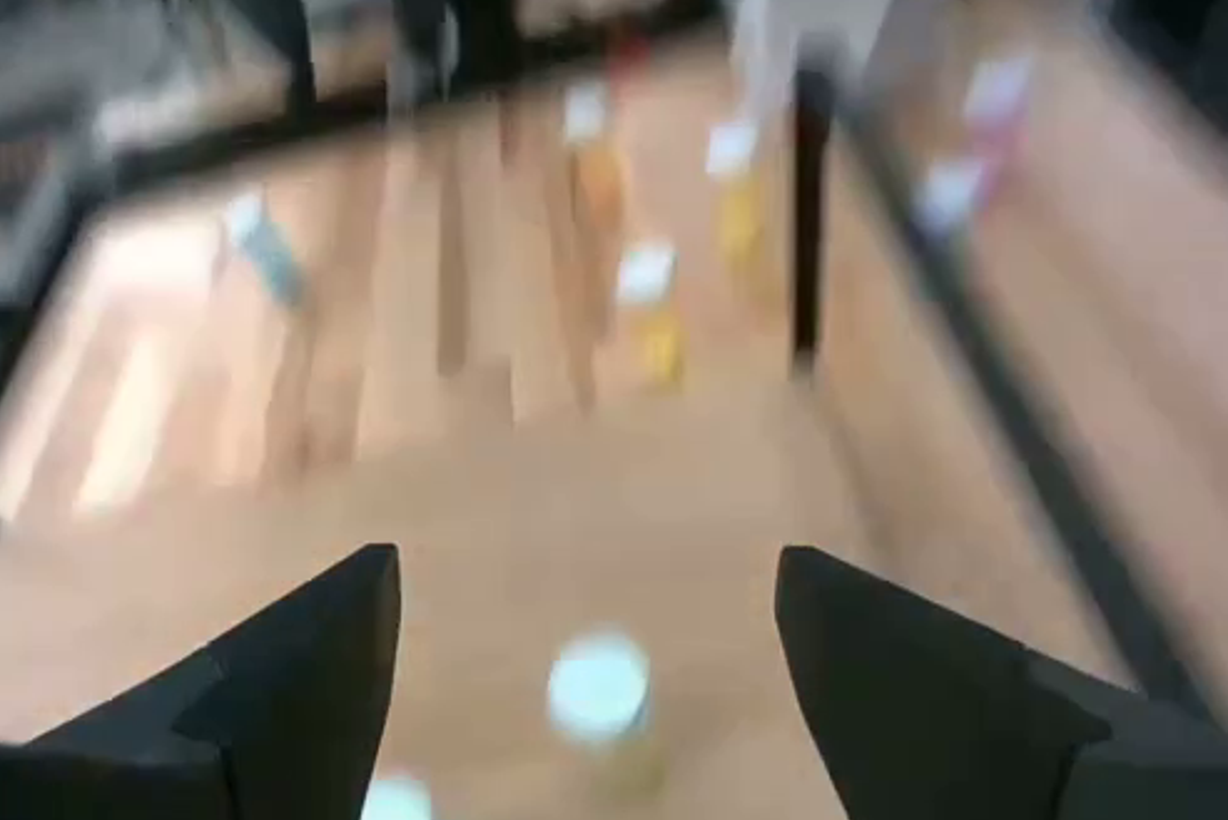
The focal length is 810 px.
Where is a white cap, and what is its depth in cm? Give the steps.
Position in the image: (601, 666)
Endpoints: (549, 687), (648, 687)
Size in pixels = 648 - 549 = 99 px
Actual size ~ 2.5 cm
Depth = focal length * actual size / size in pixels = 810 * 2.5 / 99 = 20.5 cm
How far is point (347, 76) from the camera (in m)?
0.668
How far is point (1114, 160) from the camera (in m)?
0.411
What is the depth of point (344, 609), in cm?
8.4
